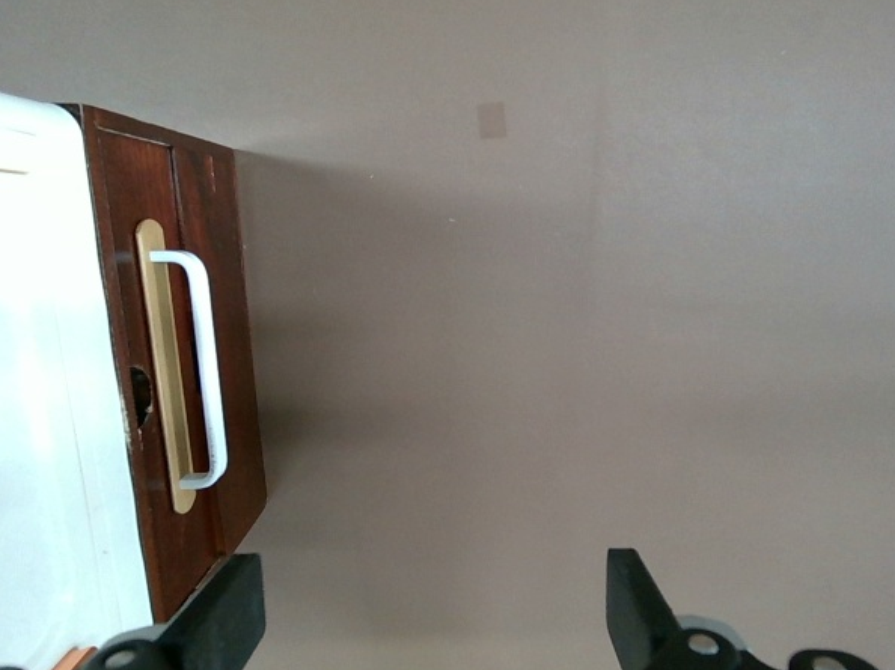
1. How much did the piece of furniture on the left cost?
Can't tell from the photo.
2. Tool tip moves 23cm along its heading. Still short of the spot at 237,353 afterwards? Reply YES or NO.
YES
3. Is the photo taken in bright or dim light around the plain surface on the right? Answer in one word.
Dim
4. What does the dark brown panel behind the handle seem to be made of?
It seems to be made of wood.
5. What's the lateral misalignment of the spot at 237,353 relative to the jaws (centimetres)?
19.6 left
